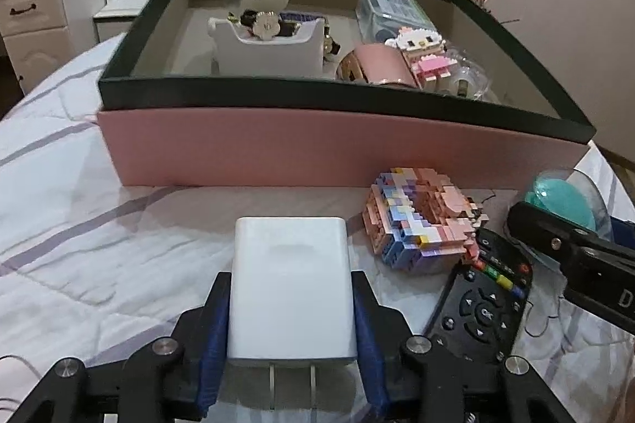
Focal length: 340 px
Side to side, the width of the white box at [290, 312] is about 4 centimetres.
The camera depth at the white box at [290, 312] is 10 centimetres.
